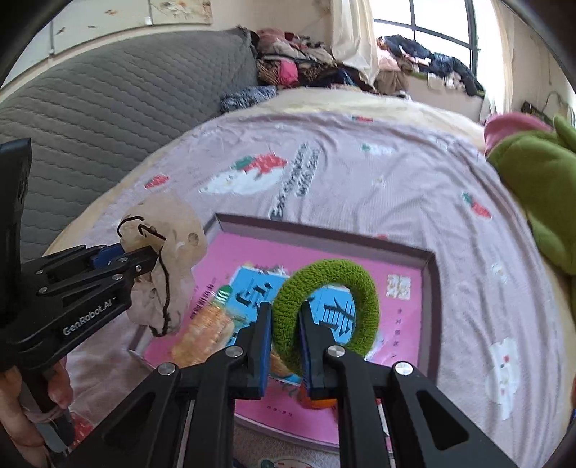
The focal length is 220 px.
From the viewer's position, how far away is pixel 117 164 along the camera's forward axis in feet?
1.827

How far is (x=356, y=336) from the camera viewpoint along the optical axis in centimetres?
12.5

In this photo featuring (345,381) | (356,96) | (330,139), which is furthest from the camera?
(356,96)

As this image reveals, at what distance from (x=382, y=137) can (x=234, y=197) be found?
0.423 meters

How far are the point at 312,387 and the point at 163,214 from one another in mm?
139

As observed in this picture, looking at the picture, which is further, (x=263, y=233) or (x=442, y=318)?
(x=263, y=233)

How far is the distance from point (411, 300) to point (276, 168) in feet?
1.117

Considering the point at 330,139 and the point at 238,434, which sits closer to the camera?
the point at 238,434

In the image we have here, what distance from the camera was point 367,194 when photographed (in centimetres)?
34.5

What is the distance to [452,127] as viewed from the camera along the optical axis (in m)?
0.645

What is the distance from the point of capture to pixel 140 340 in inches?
7.83

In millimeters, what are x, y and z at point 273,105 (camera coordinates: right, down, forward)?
(-61, -707, 896)

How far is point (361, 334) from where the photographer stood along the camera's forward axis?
12.4 cm

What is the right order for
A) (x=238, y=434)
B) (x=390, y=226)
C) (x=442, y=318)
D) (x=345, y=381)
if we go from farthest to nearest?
(x=390, y=226), (x=442, y=318), (x=238, y=434), (x=345, y=381)

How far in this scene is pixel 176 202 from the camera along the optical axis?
0.147 meters

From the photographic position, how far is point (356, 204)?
1.089 ft

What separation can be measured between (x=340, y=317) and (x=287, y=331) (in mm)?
130

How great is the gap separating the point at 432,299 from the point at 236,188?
1.177 ft

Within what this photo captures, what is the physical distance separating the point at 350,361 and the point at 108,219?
559 millimetres

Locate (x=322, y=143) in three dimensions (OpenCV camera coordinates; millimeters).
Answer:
(86, -259, 477)

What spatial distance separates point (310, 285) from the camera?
118 millimetres

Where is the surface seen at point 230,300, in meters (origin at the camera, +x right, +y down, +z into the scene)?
(-0.065, 0.056, 0.247)

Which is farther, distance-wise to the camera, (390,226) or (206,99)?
(206,99)
